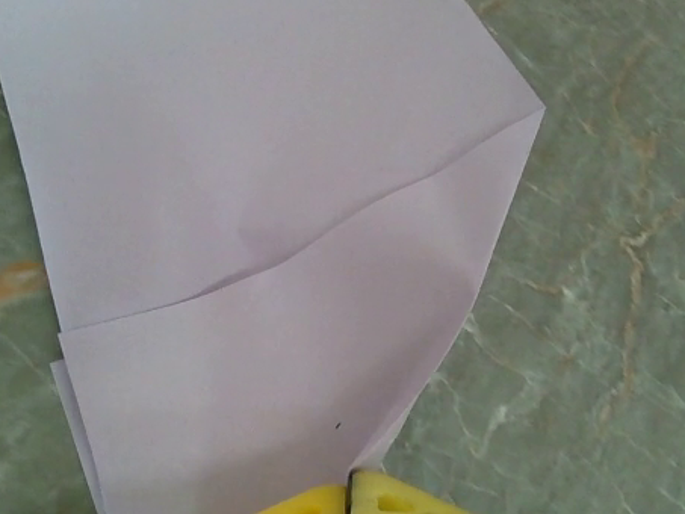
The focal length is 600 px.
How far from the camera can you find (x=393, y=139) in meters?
0.159

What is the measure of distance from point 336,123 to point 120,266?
0.068 m

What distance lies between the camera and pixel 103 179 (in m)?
0.117

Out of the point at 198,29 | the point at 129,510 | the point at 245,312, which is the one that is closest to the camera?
the point at 129,510

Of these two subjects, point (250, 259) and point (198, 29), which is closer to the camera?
point (250, 259)

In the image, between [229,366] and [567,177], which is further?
[567,177]

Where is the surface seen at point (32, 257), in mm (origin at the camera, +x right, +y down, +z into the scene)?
(-55, 0, 106)

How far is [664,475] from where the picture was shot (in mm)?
141

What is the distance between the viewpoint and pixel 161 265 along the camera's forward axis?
0.371 ft

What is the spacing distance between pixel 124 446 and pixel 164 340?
1.9 centimetres

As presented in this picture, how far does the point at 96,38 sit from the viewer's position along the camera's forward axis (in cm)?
13.0

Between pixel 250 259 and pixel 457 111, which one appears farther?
pixel 457 111

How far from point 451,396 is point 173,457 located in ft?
0.196

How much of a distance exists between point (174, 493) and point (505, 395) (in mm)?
75

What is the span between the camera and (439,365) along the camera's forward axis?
13.0cm

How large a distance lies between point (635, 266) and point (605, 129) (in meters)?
0.052

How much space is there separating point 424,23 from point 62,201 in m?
0.123

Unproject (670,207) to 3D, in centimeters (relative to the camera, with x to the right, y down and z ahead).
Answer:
(10.7, -1.6, 19.3)

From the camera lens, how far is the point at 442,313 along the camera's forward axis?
0.448 ft

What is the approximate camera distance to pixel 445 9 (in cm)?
19.3

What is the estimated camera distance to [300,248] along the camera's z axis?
0.130 m

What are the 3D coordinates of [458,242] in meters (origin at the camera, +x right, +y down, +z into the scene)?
(0.029, -0.003, 0.148)

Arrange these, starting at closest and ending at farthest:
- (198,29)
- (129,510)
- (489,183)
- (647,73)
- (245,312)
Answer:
1. (129,510)
2. (245,312)
3. (198,29)
4. (489,183)
5. (647,73)
